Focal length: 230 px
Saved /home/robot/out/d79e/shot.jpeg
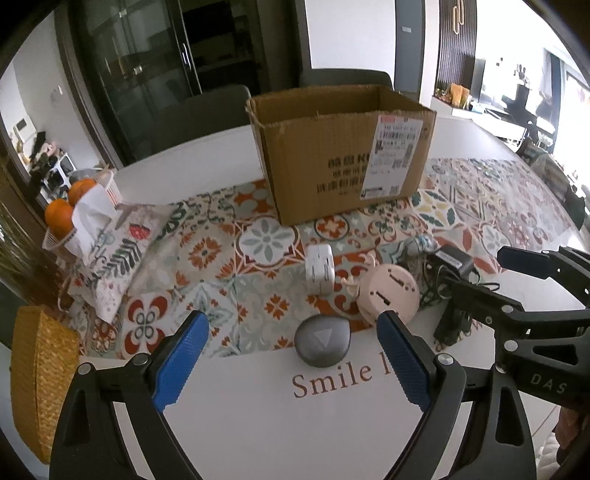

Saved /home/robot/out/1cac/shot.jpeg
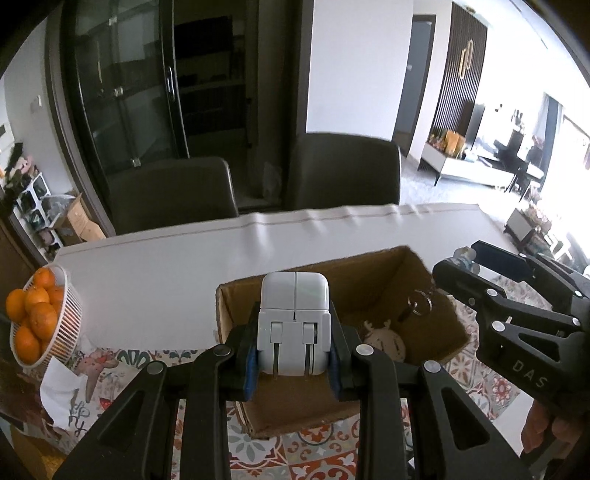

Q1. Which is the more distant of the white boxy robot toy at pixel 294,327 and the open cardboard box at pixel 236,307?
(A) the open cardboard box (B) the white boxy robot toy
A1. A

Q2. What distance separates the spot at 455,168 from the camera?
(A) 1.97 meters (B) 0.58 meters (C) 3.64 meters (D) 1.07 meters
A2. A

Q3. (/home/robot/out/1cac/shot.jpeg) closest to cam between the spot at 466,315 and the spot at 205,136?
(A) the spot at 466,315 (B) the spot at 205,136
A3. A

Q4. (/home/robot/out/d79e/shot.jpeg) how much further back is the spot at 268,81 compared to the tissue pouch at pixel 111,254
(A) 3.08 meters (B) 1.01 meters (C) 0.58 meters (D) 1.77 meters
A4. B

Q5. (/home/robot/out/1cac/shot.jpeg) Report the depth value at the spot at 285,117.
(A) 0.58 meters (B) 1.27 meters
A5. B

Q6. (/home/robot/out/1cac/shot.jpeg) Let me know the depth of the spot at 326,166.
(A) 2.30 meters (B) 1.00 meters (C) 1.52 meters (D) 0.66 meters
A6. D

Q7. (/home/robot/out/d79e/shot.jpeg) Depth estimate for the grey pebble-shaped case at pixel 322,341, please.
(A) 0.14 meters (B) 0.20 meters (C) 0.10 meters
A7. B

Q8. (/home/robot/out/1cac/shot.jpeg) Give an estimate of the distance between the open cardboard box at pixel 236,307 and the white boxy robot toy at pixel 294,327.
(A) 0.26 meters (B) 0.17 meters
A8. B

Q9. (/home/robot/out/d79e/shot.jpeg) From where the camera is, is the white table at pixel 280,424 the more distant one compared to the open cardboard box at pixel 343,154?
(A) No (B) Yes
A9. A

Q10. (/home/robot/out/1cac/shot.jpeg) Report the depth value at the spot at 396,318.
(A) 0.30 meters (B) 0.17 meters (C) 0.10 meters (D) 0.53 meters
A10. A

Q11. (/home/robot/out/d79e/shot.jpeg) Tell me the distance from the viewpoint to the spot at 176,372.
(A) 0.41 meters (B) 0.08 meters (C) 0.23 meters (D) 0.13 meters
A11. B

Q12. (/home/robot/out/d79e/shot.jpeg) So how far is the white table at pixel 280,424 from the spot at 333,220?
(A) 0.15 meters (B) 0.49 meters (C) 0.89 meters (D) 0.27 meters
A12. D

